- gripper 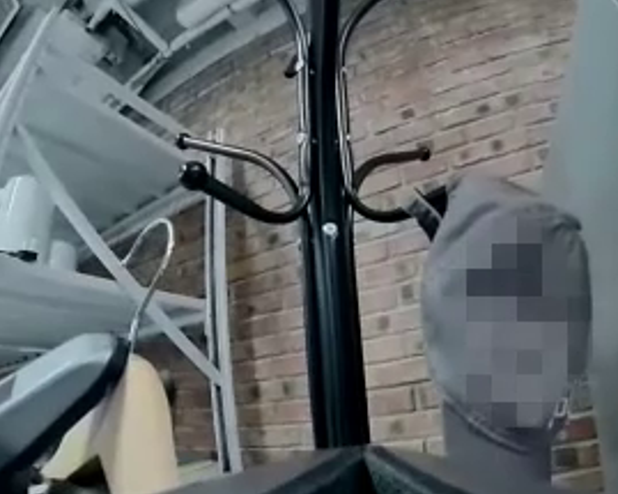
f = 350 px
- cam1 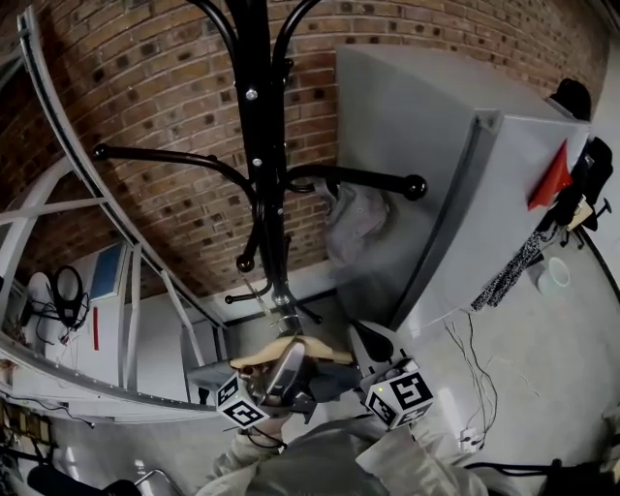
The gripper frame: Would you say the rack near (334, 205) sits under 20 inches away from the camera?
yes
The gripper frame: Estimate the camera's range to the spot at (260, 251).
Roughly 40.1 inches from the viewpoint.
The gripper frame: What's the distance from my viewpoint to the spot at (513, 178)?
Depth: 28.1 inches.
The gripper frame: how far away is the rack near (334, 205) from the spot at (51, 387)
The distance is about 9.8 inches.
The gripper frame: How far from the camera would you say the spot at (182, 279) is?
Approximately 45.5 inches.
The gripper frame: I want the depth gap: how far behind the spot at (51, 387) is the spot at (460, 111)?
The gap is 27.8 inches.
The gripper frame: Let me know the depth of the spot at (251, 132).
It's roughly 46.8 inches from the lens.
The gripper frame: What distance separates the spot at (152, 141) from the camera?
That's 36.7 inches.
